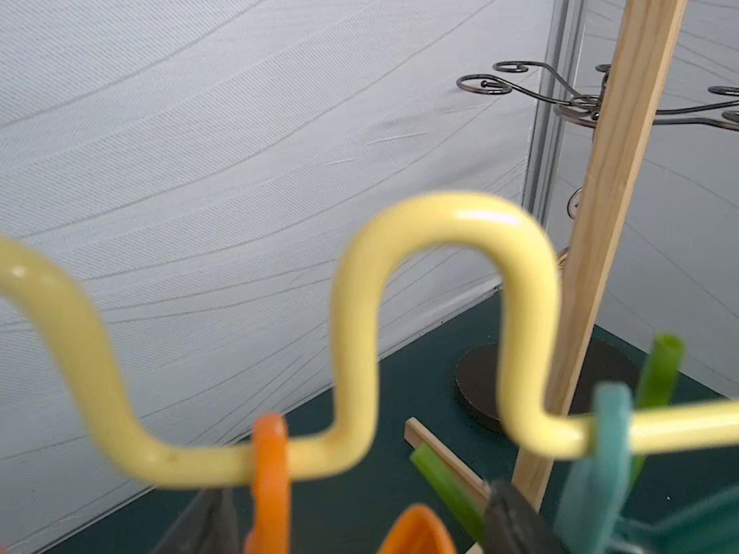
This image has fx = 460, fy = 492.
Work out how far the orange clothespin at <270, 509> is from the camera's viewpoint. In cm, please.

8.0 centimetres

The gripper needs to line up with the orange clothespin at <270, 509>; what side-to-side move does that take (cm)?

1.6 centimetres left

